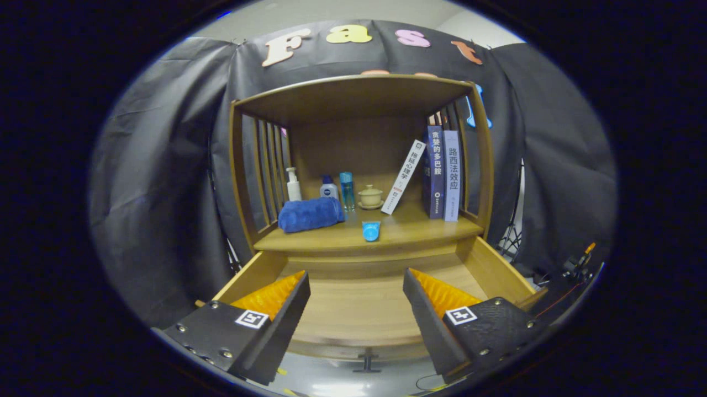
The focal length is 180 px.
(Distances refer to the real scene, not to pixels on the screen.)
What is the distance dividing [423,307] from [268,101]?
490 mm

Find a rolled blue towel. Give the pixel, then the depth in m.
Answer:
[310, 214], 0.454 m

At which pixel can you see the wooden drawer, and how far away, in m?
(359,309), 0.308 m

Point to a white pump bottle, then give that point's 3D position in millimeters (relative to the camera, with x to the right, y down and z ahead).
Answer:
(293,184), at (-218, -82, 591)

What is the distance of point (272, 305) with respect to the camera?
8.8 cm

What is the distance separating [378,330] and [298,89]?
564mm

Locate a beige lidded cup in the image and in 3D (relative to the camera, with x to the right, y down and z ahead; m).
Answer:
(370, 196), at (0.042, -0.034, 0.584)

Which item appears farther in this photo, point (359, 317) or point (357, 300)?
point (357, 300)

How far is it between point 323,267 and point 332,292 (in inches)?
4.63

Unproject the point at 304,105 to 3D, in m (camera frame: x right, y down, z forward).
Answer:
(-0.141, -0.306, 0.395)

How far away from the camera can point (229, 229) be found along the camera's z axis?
65.1 centimetres

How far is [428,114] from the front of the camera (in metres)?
0.562

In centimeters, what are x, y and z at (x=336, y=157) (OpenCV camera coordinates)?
(-8.0, -20.9, 65.8)

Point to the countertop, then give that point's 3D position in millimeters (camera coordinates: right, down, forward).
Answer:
(419, 229), at (146, 63, 407)

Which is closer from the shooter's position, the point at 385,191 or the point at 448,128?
the point at 448,128

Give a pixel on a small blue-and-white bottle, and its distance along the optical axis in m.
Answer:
(329, 188), 0.626 m

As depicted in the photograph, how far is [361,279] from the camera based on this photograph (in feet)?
1.347

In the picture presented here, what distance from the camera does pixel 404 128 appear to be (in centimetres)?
62.9

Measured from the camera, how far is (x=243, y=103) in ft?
0.939

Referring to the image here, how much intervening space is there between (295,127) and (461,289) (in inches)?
31.10

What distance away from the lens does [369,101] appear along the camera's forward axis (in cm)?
43.0

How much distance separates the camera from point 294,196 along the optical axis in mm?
600

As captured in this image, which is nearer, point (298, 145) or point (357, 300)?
point (357, 300)
